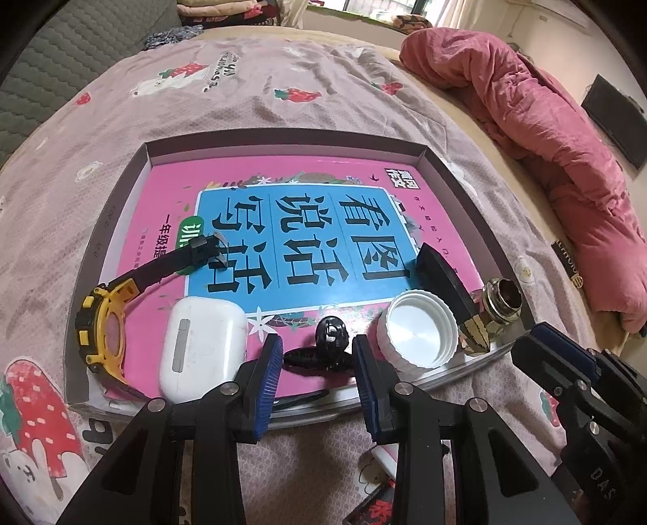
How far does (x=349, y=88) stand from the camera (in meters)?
0.359

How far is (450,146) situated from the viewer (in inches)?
12.84

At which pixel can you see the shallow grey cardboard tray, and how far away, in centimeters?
(473, 212), 19.6 centimeters

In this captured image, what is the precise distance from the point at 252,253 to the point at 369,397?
0.118m

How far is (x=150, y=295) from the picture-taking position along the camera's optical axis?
13.1 cm

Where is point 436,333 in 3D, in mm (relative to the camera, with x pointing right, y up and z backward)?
(73, -35, -141)

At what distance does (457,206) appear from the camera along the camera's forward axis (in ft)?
0.694

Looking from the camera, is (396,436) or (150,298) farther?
(150,298)

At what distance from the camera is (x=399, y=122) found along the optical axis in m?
0.309

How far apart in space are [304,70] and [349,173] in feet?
1.125

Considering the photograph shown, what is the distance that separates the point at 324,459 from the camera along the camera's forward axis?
114 mm

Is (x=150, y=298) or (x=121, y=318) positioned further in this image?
(x=150, y=298)

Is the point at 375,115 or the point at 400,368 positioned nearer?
the point at 400,368

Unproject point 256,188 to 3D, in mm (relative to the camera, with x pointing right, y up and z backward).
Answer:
(-52, 73, -192)

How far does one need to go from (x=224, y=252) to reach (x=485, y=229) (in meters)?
0.215

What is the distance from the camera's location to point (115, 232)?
136 mm

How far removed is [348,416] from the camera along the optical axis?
0.413 ft

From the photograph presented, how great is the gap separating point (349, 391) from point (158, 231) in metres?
0.170
